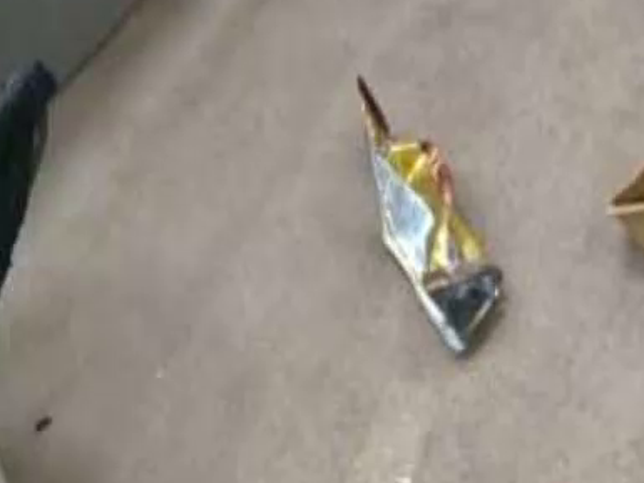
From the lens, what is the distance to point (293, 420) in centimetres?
58.1

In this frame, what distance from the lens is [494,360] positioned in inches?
22.71

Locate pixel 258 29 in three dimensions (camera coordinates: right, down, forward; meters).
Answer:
(-0.070, -0.175, 0.881)

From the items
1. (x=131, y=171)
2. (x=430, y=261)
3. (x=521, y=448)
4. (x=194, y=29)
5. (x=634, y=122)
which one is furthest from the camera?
(x=194, y=29)

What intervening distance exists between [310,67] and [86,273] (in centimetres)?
27.0

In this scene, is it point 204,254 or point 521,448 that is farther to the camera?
point 204,254

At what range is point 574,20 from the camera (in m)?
0.78

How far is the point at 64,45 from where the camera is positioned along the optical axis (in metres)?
0.88

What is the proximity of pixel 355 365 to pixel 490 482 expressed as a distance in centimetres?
12.1

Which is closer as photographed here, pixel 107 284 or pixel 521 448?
pixel 521 448

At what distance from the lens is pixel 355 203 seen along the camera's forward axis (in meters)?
0.70

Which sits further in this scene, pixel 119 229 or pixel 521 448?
pixel 119 229

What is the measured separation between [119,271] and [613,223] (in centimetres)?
40.8

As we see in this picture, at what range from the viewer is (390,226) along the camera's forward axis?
25.67 inches

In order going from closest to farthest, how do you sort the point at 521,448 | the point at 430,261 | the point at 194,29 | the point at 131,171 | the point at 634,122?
the point at 521,448, the point at 430,261, the point at 634,122, the point at 131,171, the point at 194,29

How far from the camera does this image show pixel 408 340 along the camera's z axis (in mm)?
601

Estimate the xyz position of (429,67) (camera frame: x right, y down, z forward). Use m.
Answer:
(0.105, -0.128, 0.786)

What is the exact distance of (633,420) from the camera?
0.53 m

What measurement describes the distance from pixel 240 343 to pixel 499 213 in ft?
0.72

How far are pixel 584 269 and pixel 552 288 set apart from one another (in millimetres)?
28

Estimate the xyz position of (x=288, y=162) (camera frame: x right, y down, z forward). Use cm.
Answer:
(-3.1, -5.5, 74.4)

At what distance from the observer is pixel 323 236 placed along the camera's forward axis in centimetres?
68.0

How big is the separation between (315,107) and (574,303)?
11.81 inches
